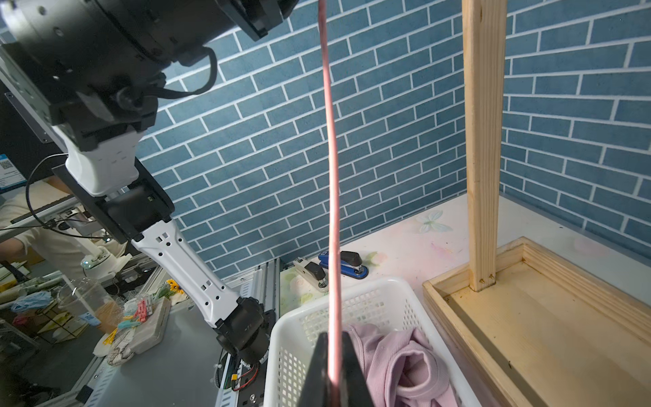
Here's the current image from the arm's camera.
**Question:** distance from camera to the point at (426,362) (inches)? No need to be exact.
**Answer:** About 11 inches

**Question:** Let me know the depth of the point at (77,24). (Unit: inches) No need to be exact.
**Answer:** About 5 inches

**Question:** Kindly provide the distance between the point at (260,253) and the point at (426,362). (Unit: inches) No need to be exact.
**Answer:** About 24 inches

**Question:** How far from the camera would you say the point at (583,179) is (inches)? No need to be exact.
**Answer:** About 20 inches

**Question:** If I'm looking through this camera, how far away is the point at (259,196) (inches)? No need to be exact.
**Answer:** About 27 inches

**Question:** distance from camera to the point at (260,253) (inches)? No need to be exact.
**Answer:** About 30 inches

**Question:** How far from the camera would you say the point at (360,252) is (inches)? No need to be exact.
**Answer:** About 27 inches

